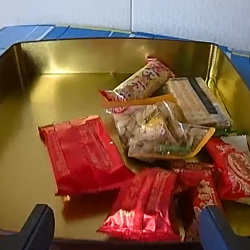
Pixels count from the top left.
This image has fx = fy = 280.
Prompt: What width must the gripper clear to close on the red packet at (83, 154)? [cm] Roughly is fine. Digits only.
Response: 5

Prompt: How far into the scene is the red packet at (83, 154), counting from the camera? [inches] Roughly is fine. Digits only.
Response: 9

